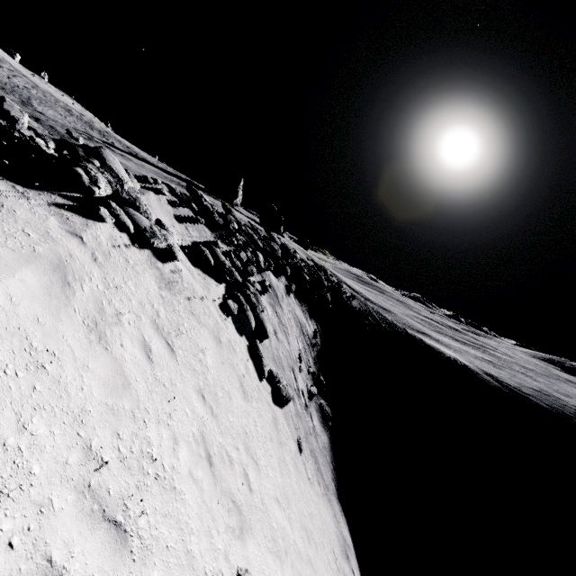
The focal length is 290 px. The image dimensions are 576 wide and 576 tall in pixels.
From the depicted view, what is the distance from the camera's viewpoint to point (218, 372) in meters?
9.88

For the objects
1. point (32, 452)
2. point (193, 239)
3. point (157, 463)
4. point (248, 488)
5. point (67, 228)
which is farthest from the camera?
point (193, 239)

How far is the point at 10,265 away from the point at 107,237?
10.2 feet

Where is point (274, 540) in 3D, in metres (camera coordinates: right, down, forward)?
(-0.43, 7.75, 8.84)

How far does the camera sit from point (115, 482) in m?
4.56

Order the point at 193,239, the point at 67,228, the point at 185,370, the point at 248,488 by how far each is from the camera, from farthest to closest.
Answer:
the point at 193,239 > the point at 248,488 > the point at 185,370 > the point at 67,228

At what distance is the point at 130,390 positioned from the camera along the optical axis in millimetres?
5762

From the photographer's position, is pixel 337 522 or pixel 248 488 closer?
pixel 248 488

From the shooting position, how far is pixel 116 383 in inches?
217

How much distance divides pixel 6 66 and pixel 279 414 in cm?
6735

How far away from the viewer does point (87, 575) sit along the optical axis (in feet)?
11.9

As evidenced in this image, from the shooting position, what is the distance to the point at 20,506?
326 cm

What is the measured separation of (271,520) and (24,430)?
842cm

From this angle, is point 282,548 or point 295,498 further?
point 295,498

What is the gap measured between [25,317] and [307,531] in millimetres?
12840

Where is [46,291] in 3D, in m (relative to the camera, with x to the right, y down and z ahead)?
(-4.12, 0.05, 4.91)

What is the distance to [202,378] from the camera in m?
8.77

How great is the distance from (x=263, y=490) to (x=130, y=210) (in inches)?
396

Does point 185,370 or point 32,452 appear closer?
point 32,452

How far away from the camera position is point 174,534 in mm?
5180

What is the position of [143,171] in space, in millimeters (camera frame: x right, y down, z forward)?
(-8487, -6848, 16922)

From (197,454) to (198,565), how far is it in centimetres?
199

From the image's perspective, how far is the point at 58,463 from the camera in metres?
3.87
